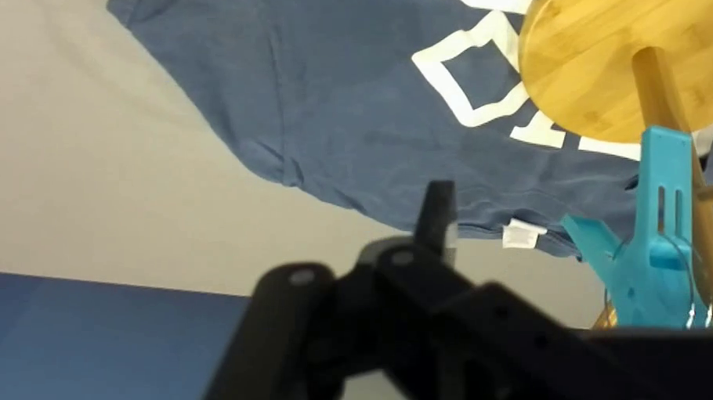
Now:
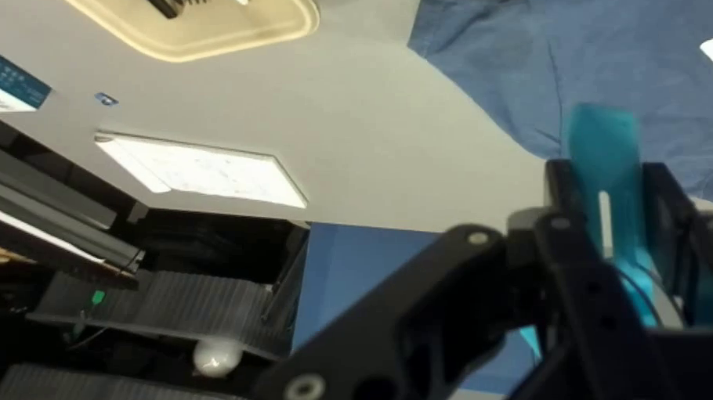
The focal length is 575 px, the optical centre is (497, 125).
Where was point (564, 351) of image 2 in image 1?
on the gripper
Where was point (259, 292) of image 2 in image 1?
out of view
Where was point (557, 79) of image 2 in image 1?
[279, 80]
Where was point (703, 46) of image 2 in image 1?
[414, 58]
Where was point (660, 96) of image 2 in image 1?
[379, 111]
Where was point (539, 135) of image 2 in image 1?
[260, 148]
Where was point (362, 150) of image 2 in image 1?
[46, 159]
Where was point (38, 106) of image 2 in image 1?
out of view
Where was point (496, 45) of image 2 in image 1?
[213, 29]
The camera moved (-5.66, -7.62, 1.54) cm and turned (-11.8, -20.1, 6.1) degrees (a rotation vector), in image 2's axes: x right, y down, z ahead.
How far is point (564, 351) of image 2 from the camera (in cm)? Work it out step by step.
Match in image 1: it moves with the camera, so can't triangulate
Estimated depth ≈ 8.9 cm
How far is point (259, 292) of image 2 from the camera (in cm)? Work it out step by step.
Match in image 1: out of view, so can't triangulate
Estimated depth ≈ 177.2 cm
